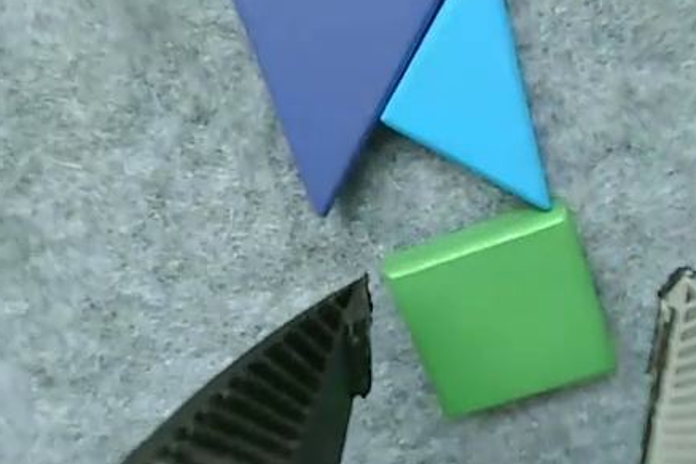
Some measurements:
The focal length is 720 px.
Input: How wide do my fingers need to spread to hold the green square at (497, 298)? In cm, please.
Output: That'd be about 3.5 cm.
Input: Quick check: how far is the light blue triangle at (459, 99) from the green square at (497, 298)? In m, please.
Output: Approximately 0.038 m.
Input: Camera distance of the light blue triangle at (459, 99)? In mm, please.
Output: That's 119 mm.
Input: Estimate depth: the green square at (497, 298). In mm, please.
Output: Its depth is about 132 mm.
